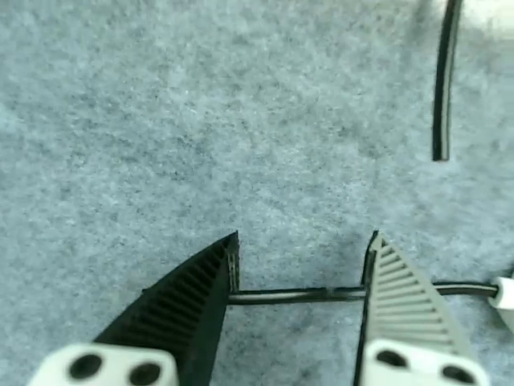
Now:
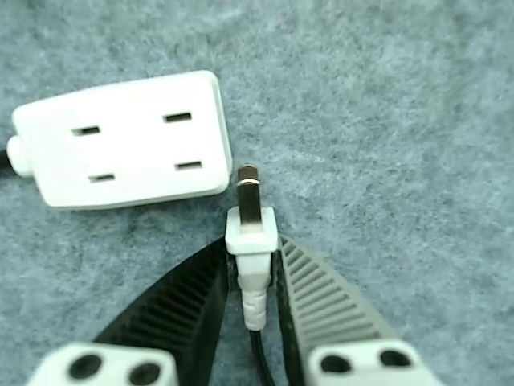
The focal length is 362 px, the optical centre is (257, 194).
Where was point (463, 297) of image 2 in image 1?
out of view
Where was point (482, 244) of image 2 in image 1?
out of view
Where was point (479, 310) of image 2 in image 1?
out of view
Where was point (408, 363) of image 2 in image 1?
on the gripper
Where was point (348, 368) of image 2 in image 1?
on the gripper
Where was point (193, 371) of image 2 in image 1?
on the gripper
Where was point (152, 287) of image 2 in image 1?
on the gripper
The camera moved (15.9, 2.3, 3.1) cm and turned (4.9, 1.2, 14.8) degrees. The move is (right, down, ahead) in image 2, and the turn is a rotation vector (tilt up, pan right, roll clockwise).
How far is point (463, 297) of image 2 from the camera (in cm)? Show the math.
In image 1: out of view, so can't triangulate
Estimated depth ≈ 14.3 cm
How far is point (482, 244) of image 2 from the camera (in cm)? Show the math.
In image 1: out of view, so can't triangulate
Estimated depth ≈ 13.8 cm
